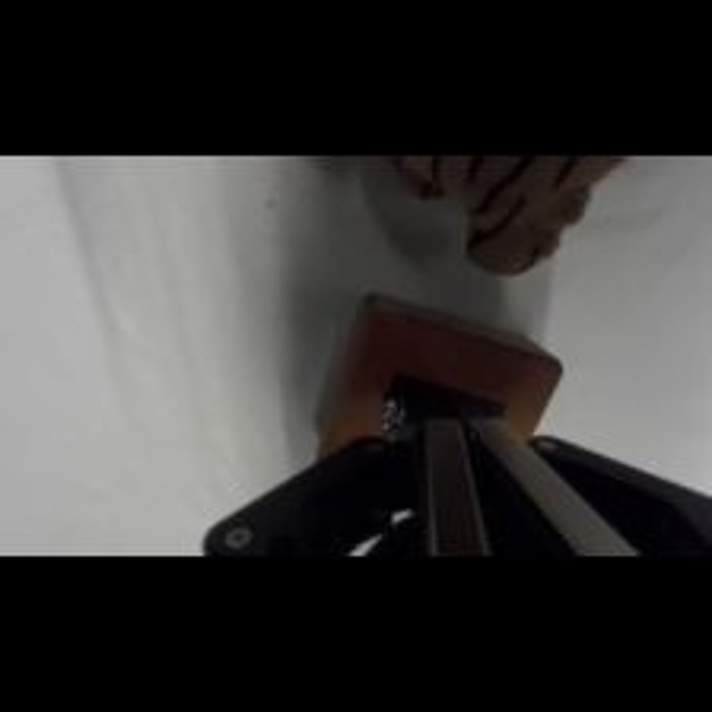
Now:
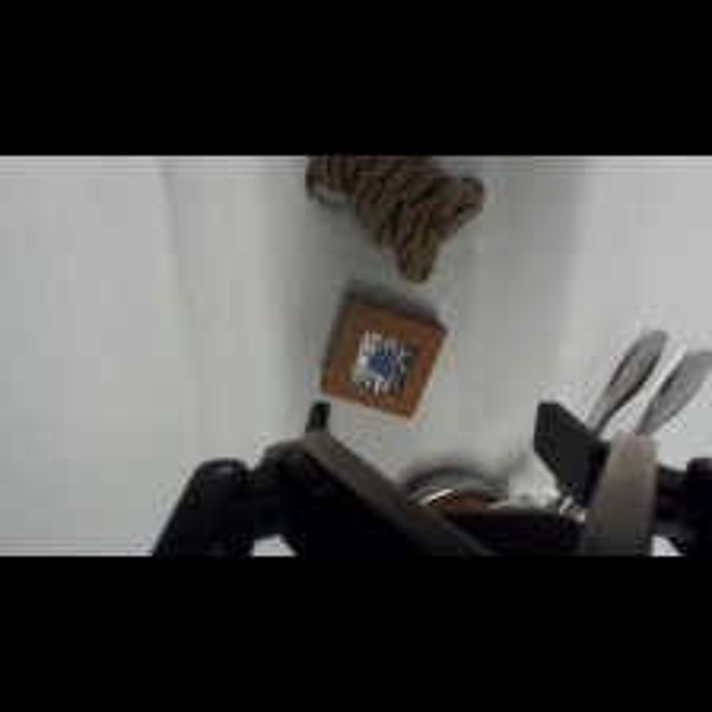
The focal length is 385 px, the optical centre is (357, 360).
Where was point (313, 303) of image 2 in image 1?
[298, 316]
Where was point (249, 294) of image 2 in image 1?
[179, 301]
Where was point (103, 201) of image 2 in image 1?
out of view
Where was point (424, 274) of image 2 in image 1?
[532, 255]
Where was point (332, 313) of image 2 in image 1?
[334, 332]
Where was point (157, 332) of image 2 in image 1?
[22, 374]
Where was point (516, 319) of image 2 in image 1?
[677, 334]
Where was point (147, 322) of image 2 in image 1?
[2, 358]
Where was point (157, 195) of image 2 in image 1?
out of view
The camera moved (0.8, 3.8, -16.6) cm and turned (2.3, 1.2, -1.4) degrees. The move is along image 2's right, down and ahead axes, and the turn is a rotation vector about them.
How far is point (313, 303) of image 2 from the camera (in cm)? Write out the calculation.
Same point in image 1: (298, 316)
Lens distortion: small
With the camera's turn undone = (298, 316) rotated by (-2.3, -1.2, 1.4) degrees = (291, 330)
Parallax in y = 330 - 303 = 27 px
Pixels from centre = 330 - 360 = -30 px
Depth = (focal length * move down - pixels from centre * move ahead) / parallax = (385 * 3.8 - (-30) * (-16.6)) / 27 = (1463 - 498) / 27 = 965 / 27 = 35.7 cm
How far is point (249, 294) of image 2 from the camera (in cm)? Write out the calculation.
Same point in image 1: (179, 301)
Lens distortion: small
With the camera's turn undone = (179, 301) rotated by (-2.3, -1.2, 1.4) degrees = (171, 312)
Parallax in x = 171 - 249 = -78 px
Pixels from centre = 171 - 357 = -186 px
Depth = (focal length * move right - pixels from centre * move ahead) / parallax = (385 * 0.8 - (-186) * (-16.6)) / (-78) = (308 - 3087.6) / (-78) = -2779.6 / (-78) = 35.6 cm
